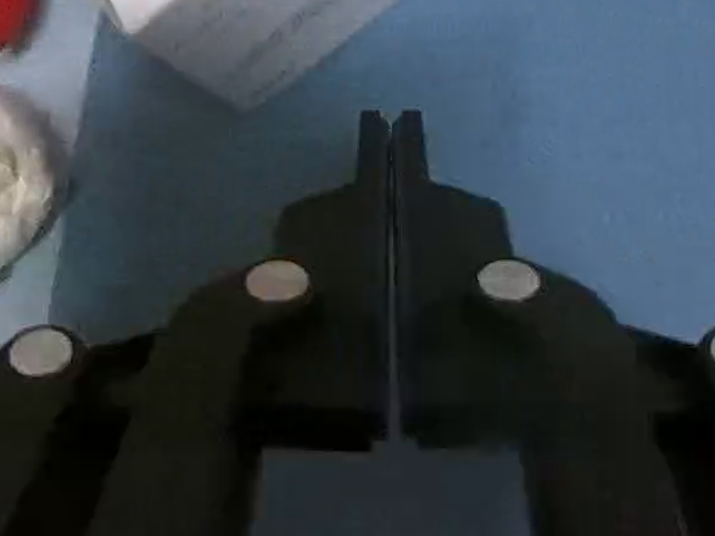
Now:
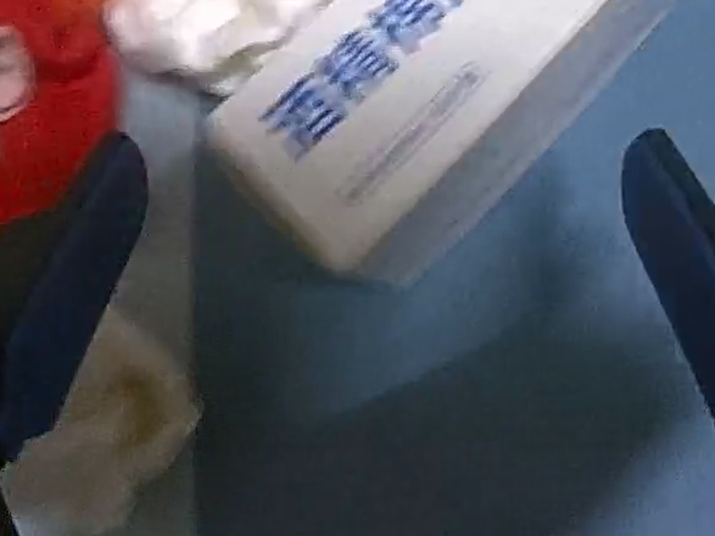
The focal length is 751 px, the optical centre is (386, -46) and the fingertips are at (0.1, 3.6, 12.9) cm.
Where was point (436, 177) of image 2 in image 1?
out of view
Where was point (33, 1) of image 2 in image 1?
out of view
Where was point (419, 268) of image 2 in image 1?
[257, 84]
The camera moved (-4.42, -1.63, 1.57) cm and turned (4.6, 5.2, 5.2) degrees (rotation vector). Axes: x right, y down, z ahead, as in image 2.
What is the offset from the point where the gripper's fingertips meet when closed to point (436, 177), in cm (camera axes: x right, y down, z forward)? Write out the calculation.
Same point in image 1: out of view, so can't triangulate
Depth ≈ 9.9 cm
Right of the camera = (x − centre x) × depth ÷ focal length = (436 − 386) × 9.9 ÷ 751 = 0.7 cm
Down from the camera = (y − centre y) × depth ÷ focal length = (177 − (-46)) × 9.9 ÷ 751 = 2.9 cm
From the fingertips = (right, down, depth) − fingertips = (0.7, 2.9, 9.9) − (0.1, 3.6, 12.9) = (0.6, -0.7, -3.0) cm
Between the fingers? maybe
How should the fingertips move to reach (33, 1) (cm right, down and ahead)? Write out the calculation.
Same point in image 1: out of view, so can't triangulate
Depth ≈ 14.9 cm
Right of the camera ≈ -7.6 cm
Down from the camera ≈ 1.0 cm
From the fingertips = (right, down, depth) − fingertips = (-7.6, 1.0, 14.9) − (0.1, 3.6, 12.9) = (-7.7, -2.6, 2.0) cm
Between the fingers? no
